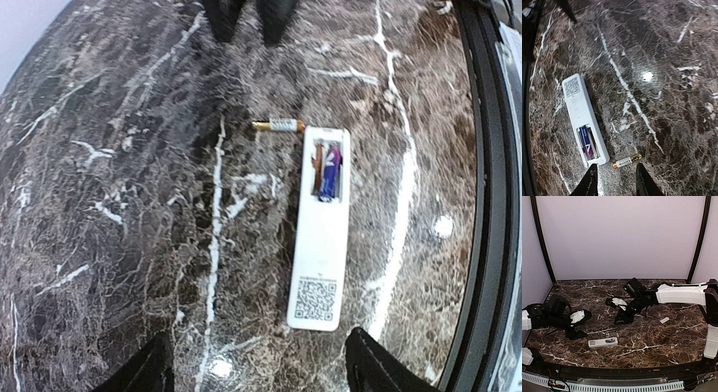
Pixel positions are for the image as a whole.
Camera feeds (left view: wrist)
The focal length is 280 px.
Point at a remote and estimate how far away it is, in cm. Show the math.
Pixel: (321, 246)
Endpoints: (297, 226), (347, 231)
Apparent size = sqrt((347 - 297)^2 + (231 - 226)^2) = 50 px
True size ≈ 3.5 cm
Distance from the camera = focal length * true size / apparent size = 280 * 3.5 / 50 = 19.6 cm
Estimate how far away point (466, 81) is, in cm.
22.8
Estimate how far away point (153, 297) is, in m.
0.207
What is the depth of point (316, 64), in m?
0.253
